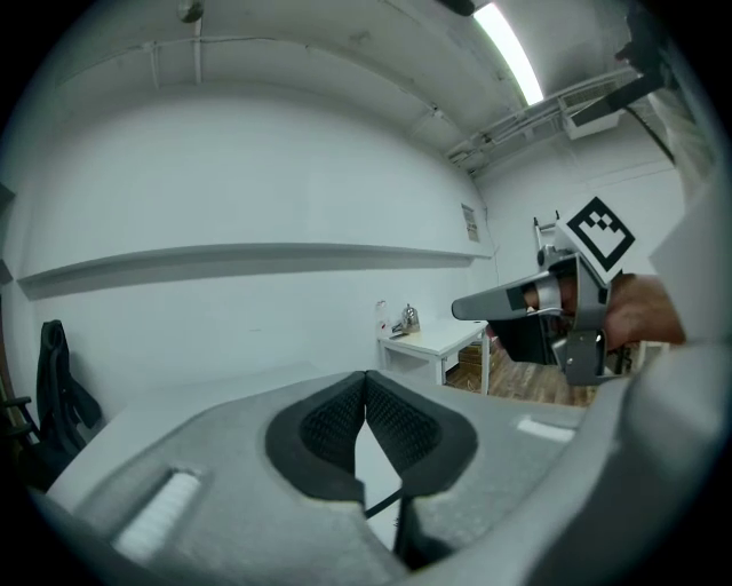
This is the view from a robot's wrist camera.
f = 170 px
1. Given 2 meters, is the spot at column 315, row 274 nearer the camera than that? Yes or no?
yes
2. depth of the spot at column 349, row 163 relative to the spot at column 272, row 319, how much more
about 0.20 meters
3. Which is farther from the spot the photo was taken from, the spot at column 357, row 262 or the spot at column 316, row 305?
the spot at column 357, row 262
4. Report the depth value at the spot at column 456, row 329.
about 1.25 meters
5. how far away is the spot at column 456, row 329 from the spot at column 315, row 274
about 1.15 meters
6. depth from camera for the spot at column 388, row 222
about 1.34 meters
7. Checking: how far is the spot at column 357, row 262 from the spot at column 388, row 222?
about 0.42 meters
